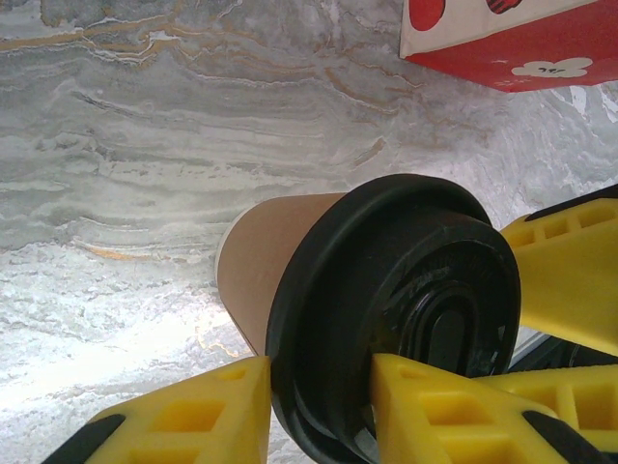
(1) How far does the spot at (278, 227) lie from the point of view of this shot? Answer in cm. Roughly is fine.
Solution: 12 centimetres
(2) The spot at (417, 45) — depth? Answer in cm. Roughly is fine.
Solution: 20 centimetres
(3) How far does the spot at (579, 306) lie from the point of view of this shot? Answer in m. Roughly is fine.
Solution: 0.13 metres
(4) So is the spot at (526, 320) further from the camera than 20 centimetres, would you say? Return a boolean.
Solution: false
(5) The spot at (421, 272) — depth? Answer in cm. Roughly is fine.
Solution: 9 centimetres
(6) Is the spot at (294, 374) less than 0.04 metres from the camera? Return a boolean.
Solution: false
